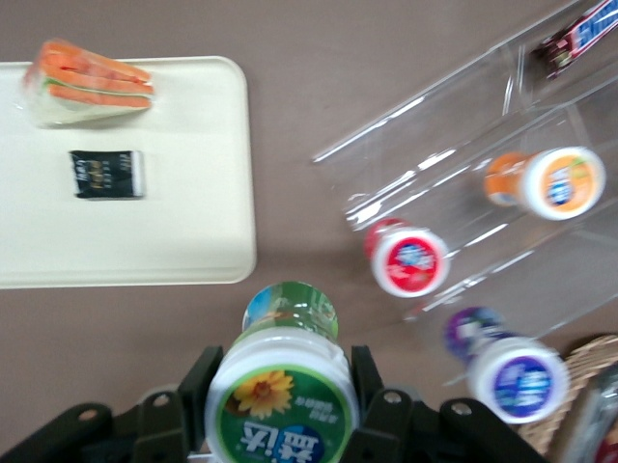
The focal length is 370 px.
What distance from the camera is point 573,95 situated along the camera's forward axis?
426 millimetres

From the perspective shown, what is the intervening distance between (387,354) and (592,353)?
0.25m

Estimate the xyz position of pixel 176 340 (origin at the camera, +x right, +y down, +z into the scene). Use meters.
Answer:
(-0.178, 0.142, 0.482)

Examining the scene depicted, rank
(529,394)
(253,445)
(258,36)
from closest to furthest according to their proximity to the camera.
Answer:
(253,445)
(529,394)
(258,36)

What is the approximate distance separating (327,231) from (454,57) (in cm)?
24.8

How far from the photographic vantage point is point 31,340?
48.4 centimetres

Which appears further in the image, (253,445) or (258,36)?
(258,36)

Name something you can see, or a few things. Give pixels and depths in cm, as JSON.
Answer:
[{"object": "green gum", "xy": [283, 397], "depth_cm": 12.2}]

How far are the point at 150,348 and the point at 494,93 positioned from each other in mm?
530

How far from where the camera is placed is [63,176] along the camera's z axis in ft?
1.47

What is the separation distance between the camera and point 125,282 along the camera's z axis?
1.536 ft

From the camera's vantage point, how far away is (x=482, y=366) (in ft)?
0.81

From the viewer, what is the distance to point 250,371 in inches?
4.73

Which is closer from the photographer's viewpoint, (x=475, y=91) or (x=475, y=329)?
(x=475, y=329)

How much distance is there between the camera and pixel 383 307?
0.47 metres

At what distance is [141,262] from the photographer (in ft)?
1.52

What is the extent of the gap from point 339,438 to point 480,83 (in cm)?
42.7

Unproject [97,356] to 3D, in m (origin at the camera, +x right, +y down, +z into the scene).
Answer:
(-0.285, 0.164, 0.487)
